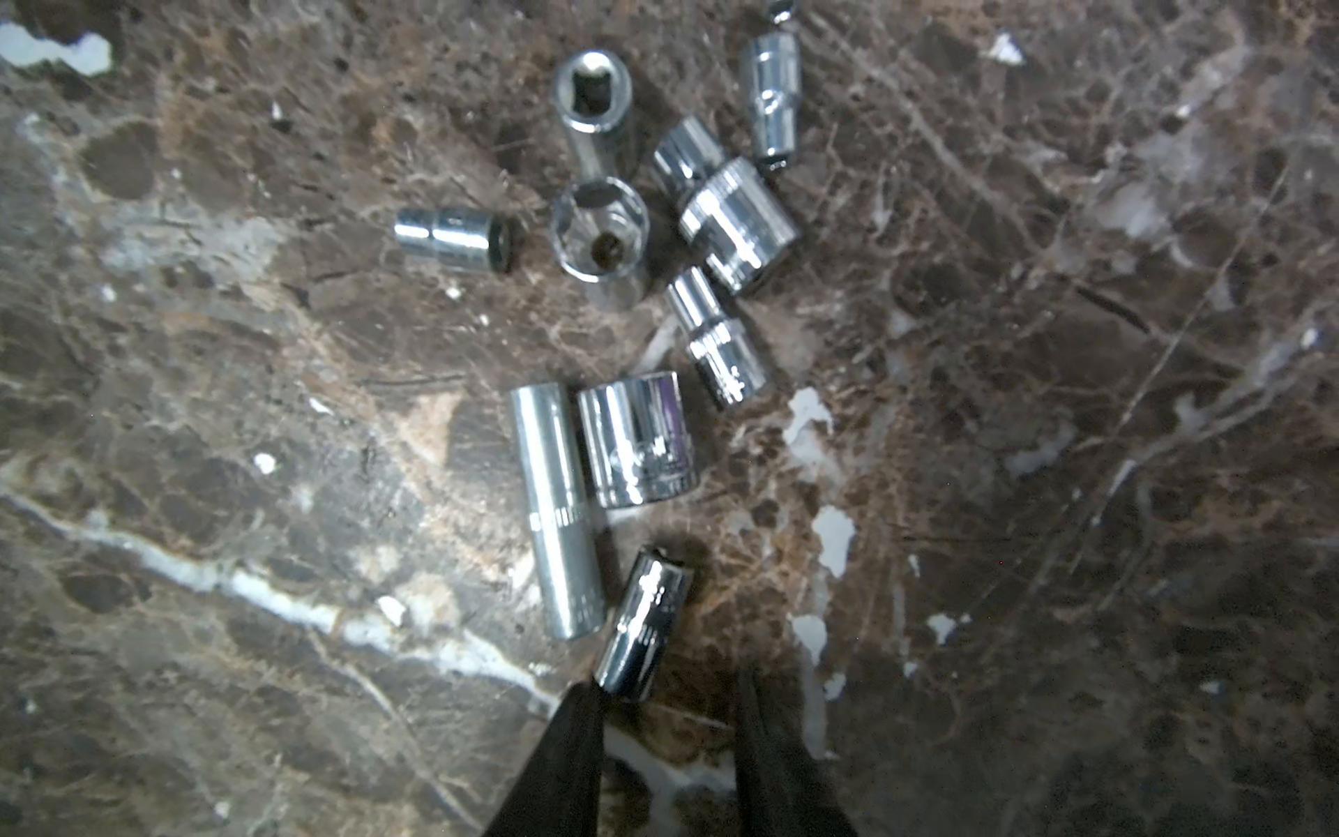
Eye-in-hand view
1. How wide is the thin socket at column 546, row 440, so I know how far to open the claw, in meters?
0.011 m
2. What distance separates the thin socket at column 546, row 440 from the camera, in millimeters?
87 mm
